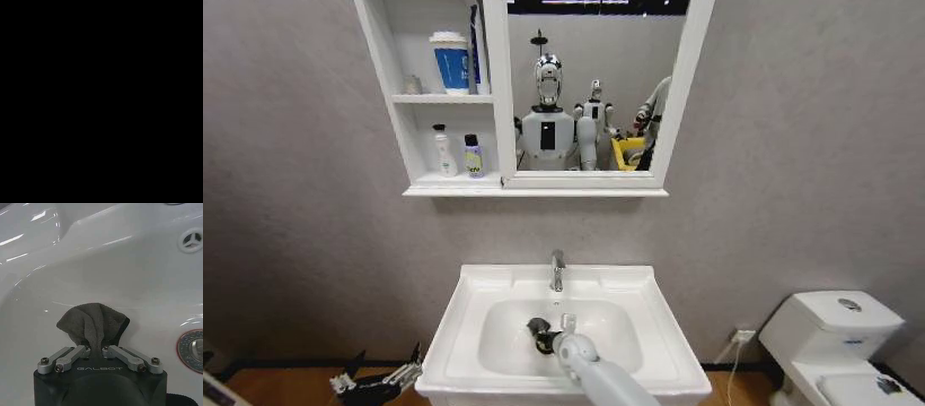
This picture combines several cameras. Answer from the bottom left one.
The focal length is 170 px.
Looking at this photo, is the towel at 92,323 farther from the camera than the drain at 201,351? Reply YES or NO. NO
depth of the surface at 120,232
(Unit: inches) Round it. 9in
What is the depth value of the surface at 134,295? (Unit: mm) 250mm
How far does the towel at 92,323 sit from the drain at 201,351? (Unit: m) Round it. 0.15m
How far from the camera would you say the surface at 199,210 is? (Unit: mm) 183mm
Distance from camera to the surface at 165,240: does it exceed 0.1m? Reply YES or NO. YES
